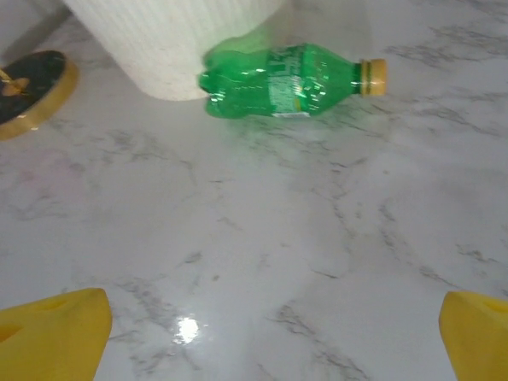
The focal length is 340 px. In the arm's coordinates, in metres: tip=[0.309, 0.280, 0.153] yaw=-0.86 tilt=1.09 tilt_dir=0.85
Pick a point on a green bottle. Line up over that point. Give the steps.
Green bottle: at (296, 81)
Spot straight below the gripper: (332, 371)
Gap right in the image ≈ -0.003 m
Gap up in the image ≈ 0.198 m
Image right, in the arm's axes = (cos(yaw), sin(yaw)) = (cos(-0.86), sin(-0.86)) = (0.652, -0.758)
Image up, in the arm's axes = (-sin(yaw), cos(yaw)) = (0.758, 0.652)
Move = gap right * image right + gap up * image up = -0.003 * (0.652, -0.758) + 0.198 * (0.758, 0.652) = (0.148, 0.131) m
Goal = tip + move = (0.309, 0.280) + (0.148, 0.131) = (0.457, 0.411) m
Distance to move = sqrt(0.148^2 + 0.131^2) = 0.198 m
Lined up already (within 0.02 m)? 0.198 >= 0.02, so no
